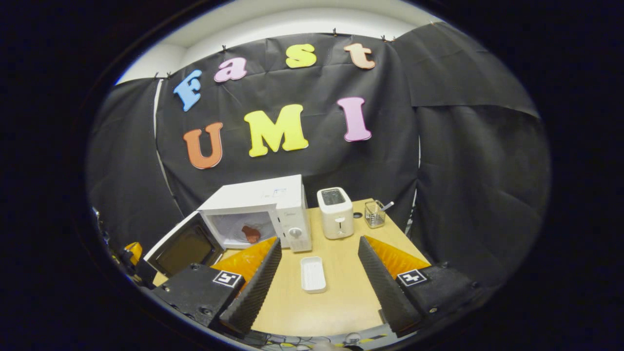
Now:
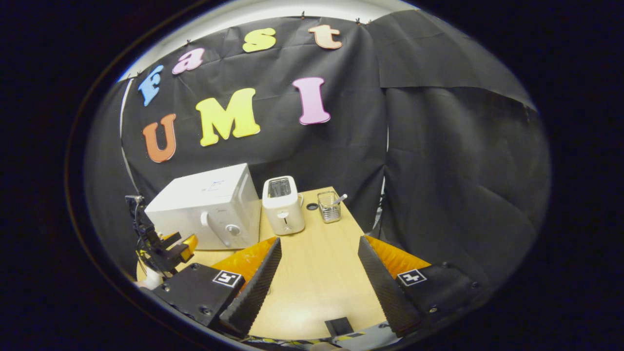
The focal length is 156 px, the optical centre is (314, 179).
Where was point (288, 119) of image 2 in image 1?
[334, 135]
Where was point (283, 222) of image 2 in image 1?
[338, 226]
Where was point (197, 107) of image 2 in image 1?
[245, 118]
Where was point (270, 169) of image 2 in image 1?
[319, 181]
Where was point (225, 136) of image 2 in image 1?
[275, 149]
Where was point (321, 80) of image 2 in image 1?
[361, 100]
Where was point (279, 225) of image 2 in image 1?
[333, 230]
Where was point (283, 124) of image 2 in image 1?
[330, 140]
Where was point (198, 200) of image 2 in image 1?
[264, 204]
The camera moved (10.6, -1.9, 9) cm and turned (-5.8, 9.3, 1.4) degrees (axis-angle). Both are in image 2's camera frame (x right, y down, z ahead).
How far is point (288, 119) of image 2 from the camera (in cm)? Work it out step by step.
In image 1: (334, 135)
Lens distortion: too large to triangulate
Depth ≈ 76.0 cm
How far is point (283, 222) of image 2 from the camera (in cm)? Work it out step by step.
In image 1: (338, 226)
Lens distortion: too large to triangulate
Depth ≈ 49.8 cm
